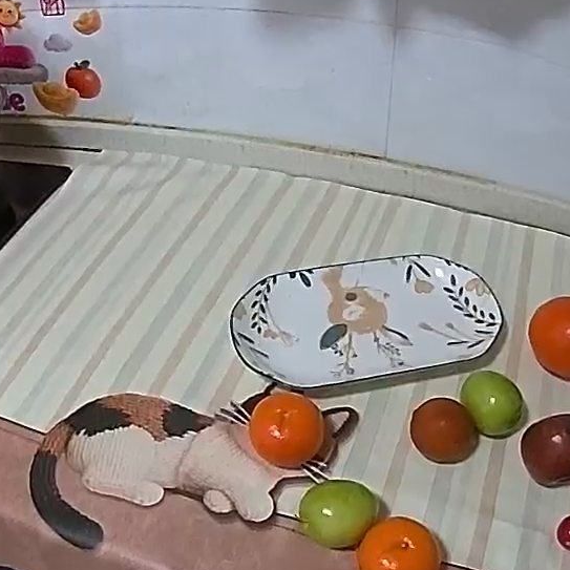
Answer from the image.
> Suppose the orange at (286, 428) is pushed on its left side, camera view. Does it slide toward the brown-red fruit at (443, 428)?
Yes.
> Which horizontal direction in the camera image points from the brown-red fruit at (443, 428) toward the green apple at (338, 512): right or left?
Left.
